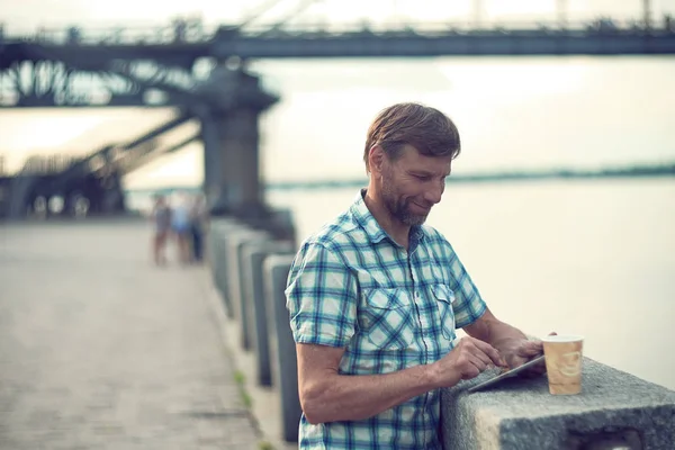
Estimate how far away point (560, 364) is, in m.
2.46
